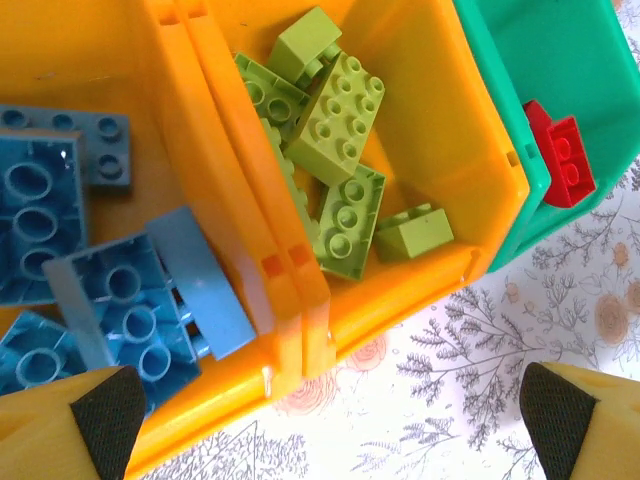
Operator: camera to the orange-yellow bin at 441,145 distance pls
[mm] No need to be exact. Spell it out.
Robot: Two hundred millimetres
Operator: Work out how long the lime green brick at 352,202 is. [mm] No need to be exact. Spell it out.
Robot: Sixty-four millimetres
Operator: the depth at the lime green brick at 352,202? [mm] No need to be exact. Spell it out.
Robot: Two hundred thirteen millimetres
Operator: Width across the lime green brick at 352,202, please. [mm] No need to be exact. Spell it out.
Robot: Thirty millimetres
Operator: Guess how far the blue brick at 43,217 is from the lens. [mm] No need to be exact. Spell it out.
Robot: One hundred thirty-nine millimetres
